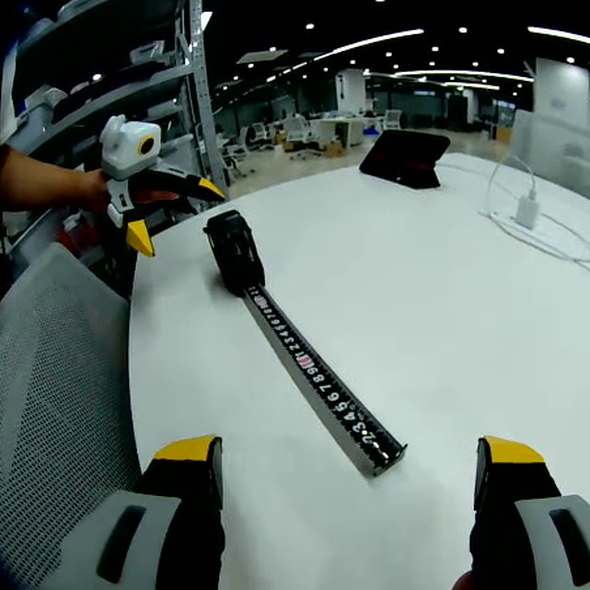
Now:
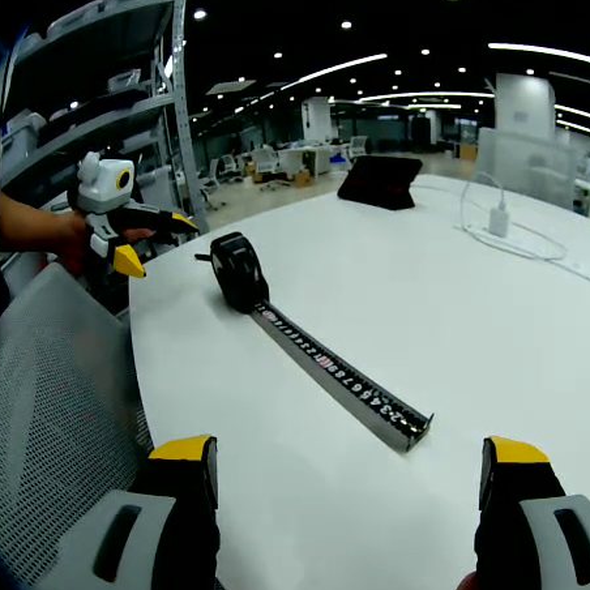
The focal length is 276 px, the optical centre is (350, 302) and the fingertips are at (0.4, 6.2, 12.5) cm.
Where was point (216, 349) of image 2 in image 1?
[205, 334]
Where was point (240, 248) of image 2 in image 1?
[234, 228]
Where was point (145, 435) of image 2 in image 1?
[130, 423]
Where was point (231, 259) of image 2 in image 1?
[224, 240]
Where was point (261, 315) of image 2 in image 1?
[253, 300]
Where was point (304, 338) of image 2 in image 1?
[290, 331]
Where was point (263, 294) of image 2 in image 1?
[258, 276]
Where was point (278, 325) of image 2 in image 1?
[267, 313]
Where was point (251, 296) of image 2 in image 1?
[243, 280]
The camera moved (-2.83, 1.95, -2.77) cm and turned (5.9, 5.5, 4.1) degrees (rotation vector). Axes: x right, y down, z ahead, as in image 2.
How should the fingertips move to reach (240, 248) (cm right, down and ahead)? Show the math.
Match in image 1: (234, 228)
Lens distortion: large, but it mostly cancels out here
With the camera's turn undone = (234, 228) rotated by (-5.9, -5.5, -4.1) degrees = (200, 265)
Shift in x = 200 - 240 = -40 px
Pixels from centre = 200 - 350 = -150 px
Depth = (focal length * move right - pixels from centre * move ahead) / shift = (276 * (-2.83) - (-150) * (-2.77)) / (-40) = (-781.08 - 415.5) / (-40) = -1196.58 / (-40) = 29.9 cm
Right of the camera ~ -12.7 cm
Down from the camera ~ -6.3 cm
Offset = (right, down, depth) - fingertips = (-12.7, -6.3, 29.9) - (0.4, 6.2, 12.5) = (-13.1, -12.5, 17.4) cm
Between the fingers? no
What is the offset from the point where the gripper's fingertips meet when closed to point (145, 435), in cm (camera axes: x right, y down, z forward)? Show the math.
Match in image 1: (130, 423)
Lens distortion: too large to triangulate
Depth by eye ~ 20.0 cm
Right of the camera ~ -20.9 cm
Down from the camera ~ 13.6 cm
Offset = (right, down, depth) - fingertips = (-20.9, 13.6, 20.0) - (0.4, 6.2, 12.5) = (-21.3, 7.4, 7.5) cm
Between the fingers? no
